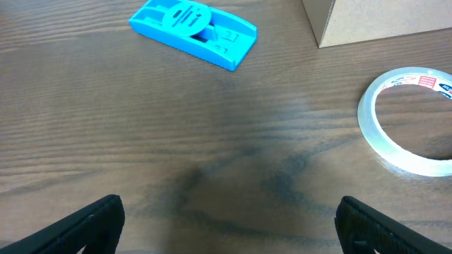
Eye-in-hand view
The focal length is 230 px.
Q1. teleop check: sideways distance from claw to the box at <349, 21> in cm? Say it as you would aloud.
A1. right: eleven centimetres

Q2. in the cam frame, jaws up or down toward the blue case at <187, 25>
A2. up

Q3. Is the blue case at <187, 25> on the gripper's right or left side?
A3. left

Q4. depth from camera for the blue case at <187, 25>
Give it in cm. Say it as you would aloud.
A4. twenty-four centimetres

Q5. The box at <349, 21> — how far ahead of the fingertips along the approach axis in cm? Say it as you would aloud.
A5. sixteen centimetres

